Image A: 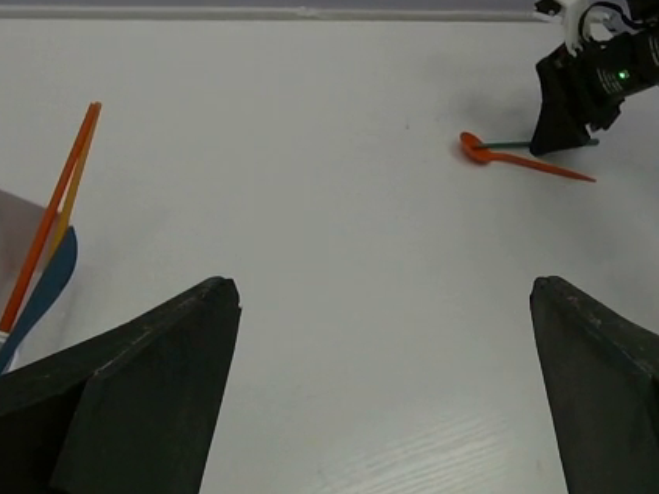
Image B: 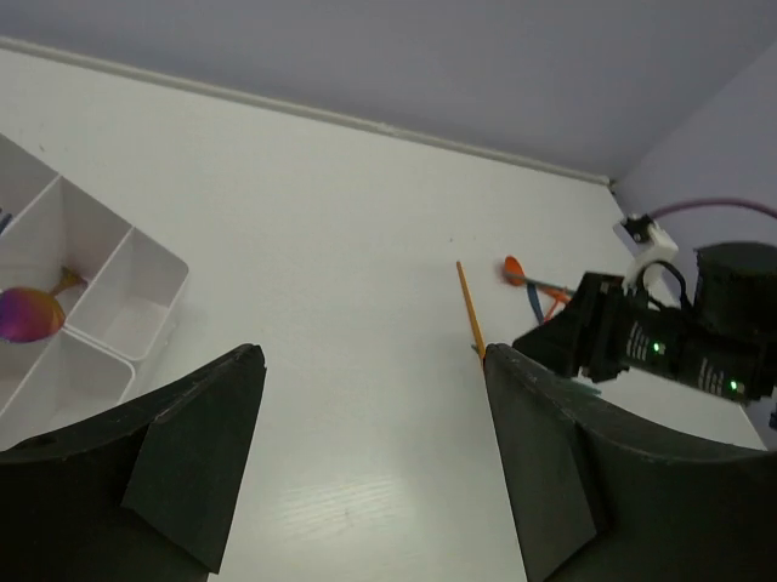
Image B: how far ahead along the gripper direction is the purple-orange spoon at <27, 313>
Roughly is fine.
Approximately 8 cm.
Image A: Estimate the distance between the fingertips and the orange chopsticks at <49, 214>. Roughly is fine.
Approximately 32 cm.
